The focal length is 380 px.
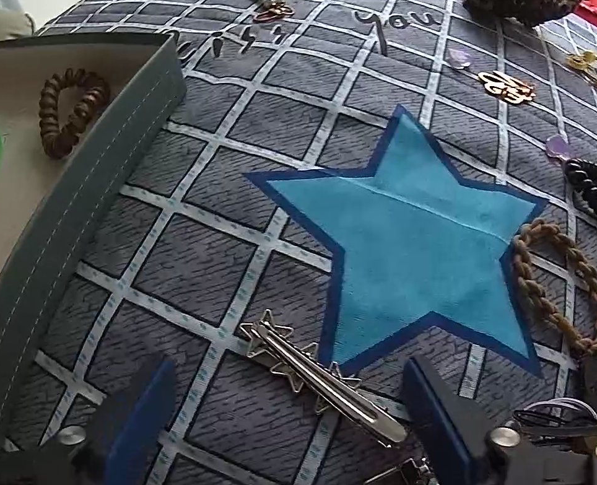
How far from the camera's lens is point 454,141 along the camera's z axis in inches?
6.74

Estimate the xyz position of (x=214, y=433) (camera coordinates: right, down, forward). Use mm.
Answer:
(-26, 61, 109)

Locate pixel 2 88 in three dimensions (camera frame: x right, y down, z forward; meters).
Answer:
(-0.193, -0.104, 0.181)

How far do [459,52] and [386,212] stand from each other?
0.484 feet

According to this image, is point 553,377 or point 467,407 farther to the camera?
point 553,377

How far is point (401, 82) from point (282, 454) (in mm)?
186

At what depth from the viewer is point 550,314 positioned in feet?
0.41

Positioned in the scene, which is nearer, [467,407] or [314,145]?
[467,407]

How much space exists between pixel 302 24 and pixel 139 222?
0.542ft

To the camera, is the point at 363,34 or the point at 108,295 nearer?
the point at 108,295

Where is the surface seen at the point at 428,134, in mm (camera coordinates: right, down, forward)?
(63, -53, 172)

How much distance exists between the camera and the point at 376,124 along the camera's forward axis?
0.17 m

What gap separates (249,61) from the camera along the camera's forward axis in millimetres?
195

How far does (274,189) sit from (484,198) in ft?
0.30

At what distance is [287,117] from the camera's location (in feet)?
0.57

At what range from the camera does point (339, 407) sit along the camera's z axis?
0.11 m

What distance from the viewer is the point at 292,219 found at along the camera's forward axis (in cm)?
14.7

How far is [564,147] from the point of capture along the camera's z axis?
0.17 m

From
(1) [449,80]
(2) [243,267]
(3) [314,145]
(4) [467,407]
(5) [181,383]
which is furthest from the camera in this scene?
(1) [449,80]

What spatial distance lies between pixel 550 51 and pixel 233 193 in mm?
282

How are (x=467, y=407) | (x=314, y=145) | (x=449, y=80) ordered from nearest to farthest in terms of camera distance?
(x=467, y=407)
(x=314, y=145)
(x=449, y=80)

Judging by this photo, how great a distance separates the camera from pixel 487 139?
6.87 inches

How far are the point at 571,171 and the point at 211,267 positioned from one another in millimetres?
182
